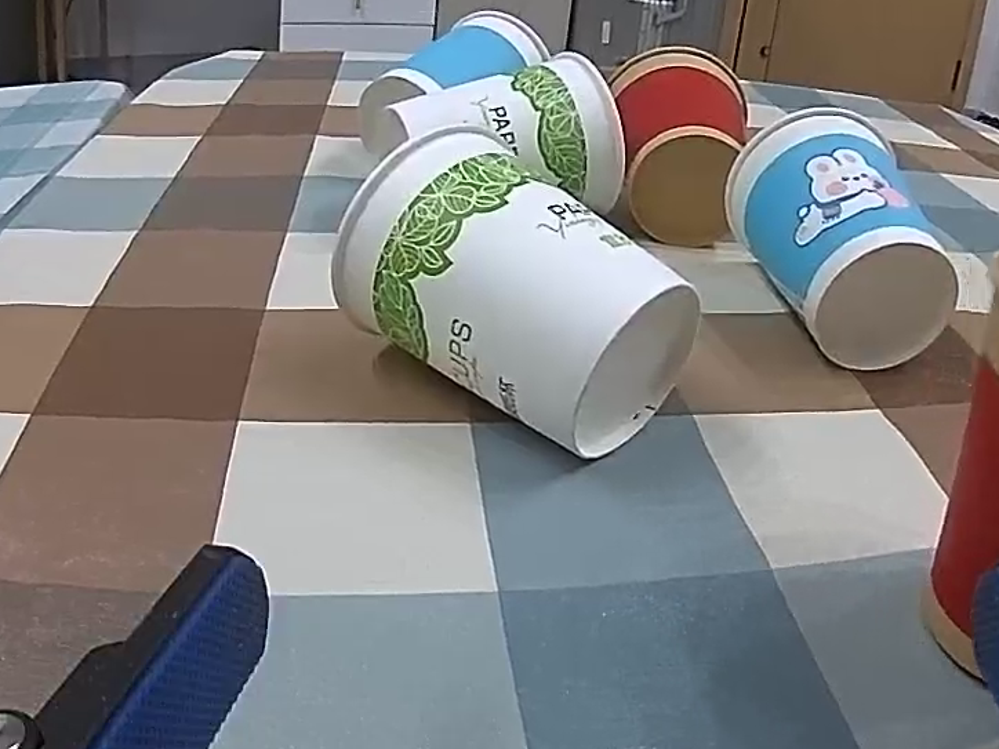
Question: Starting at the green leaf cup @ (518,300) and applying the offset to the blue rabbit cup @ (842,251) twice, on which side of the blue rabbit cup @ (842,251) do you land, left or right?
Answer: right

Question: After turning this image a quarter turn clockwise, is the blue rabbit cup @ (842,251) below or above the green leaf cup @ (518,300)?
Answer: below

